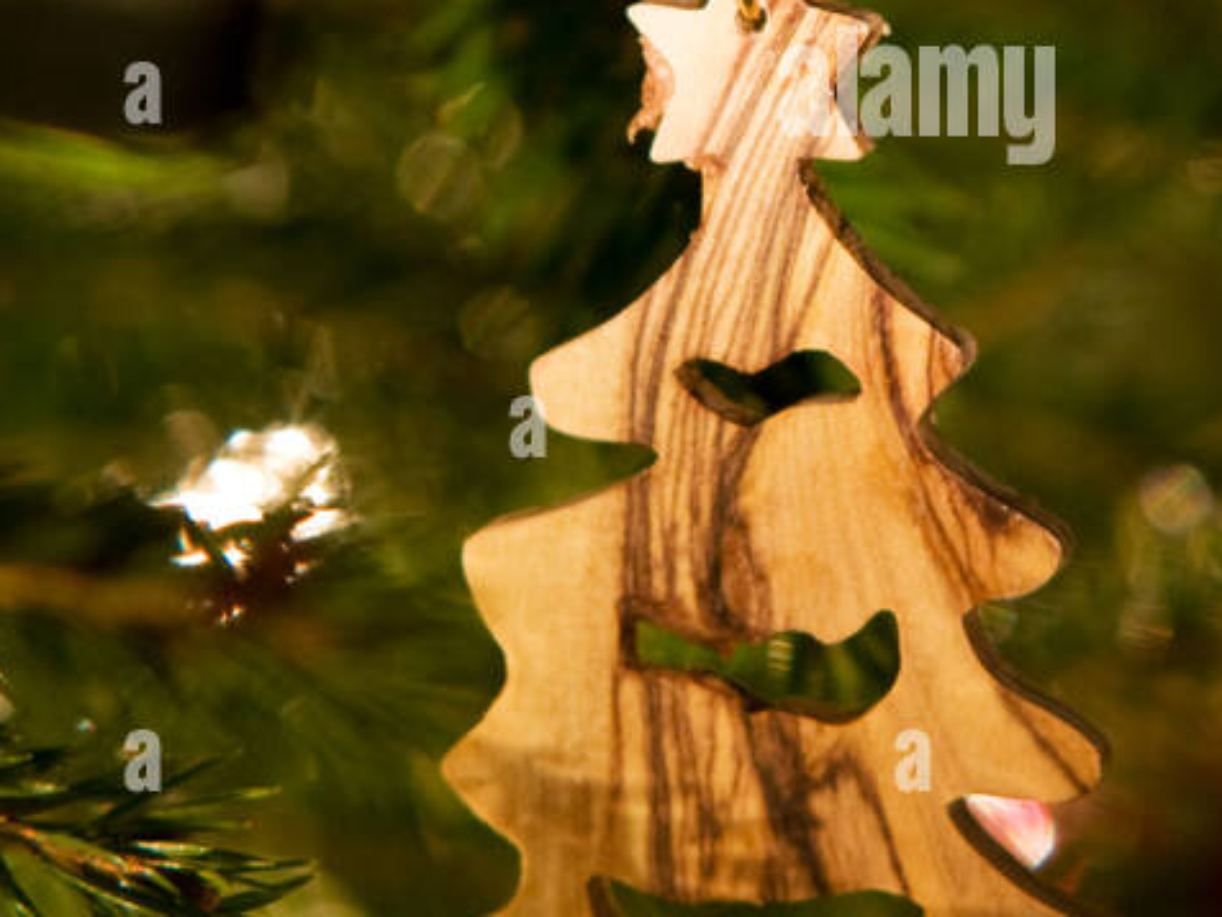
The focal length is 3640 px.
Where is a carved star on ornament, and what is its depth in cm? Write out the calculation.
Location: (753, 62)
Edge pixels: (643, 98), (884, 24)
Span in pixels = sqrt((884 - 643)**2 + (98 - 24)**2) = 252 px
Actual span ~ 1.4 cm
Distance from the camera = focal length * actual span / span in pixels = 3640 * 1.4 / 252 = 20.2 cm
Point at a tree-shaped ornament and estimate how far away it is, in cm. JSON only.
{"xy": [761, 556], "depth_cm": 20.6}
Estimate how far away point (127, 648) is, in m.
0.21
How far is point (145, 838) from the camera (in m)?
0.19
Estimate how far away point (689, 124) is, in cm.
20.5
